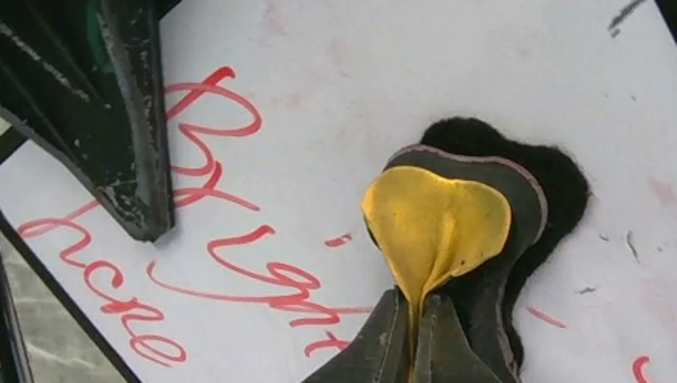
the point at column 178, row 345 z-depth ... 22.1 cm.
the point at column 277, row 78 depth from viewpoint ... 16.8 cm.
range to the point at column 155, row 5 ... 16.9 cm.
dist the point at column 178, row 345 to the point at column 484, row 227 ... 13.1 cm.
sensor-to-point at column 484, row 227 distance ... 12.6 cm.
depth at the point at column 270, row 106 ... 17.2 cm.
lens-to-point at column 248, row 232 distance ... 19.2 cm.
